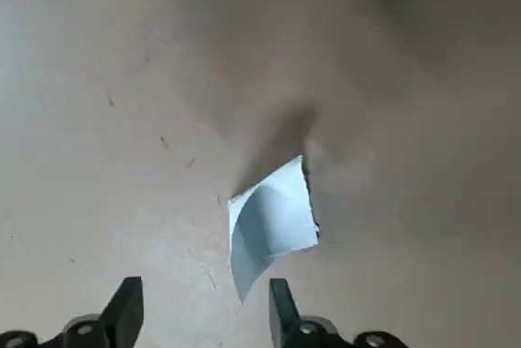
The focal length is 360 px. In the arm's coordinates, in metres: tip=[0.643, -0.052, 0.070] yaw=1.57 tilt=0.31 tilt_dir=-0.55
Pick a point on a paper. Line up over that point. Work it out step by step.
Paper: at (274, 218)
Where the gripper would land: (228, 226)
Offset right in the image ≈ 0.026 m
Offset up in the image ≈ 0.003 m
Image right, in the arm's axes = (cos(yaw), sin(yaw)) = (cos(1.57), sin(1.57)) = (0.001, 1.000)
Image up, in the arm's axes = (-sin(yaw), cos(yaw)) = (-1.000, 0.001)
Move = offset right · image right + offset up · image up = 0.026 · (0.001, 1.000) + 0.003 · (-1.000, 0.001) = (-0.003, 0.026) m
Goal = tip + move = (0.643, -0.052) + (-0.003, 0.026) = (0.640, -0.026) m
Distance to move = √((-0.003)² + 0.026²) = 0.026 m
Already lined up (within 0.02 m)? 0.026 ≥ 0.02, so no
